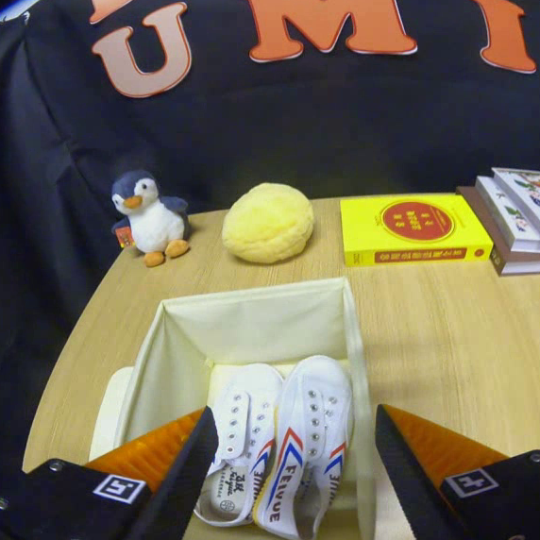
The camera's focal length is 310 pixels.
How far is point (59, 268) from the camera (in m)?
0.870
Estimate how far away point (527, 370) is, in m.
0.318
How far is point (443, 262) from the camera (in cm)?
49.7
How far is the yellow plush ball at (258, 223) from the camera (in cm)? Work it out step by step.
Physical size ≈ 15.6 cm
Edge pixels: (224, 223), (313, 223)
Size in pixels = 313 − 224 = 89 px
Distance = focal length × physical size / size in pixels = 310 × 15.6 / 89 = 54.3 cm
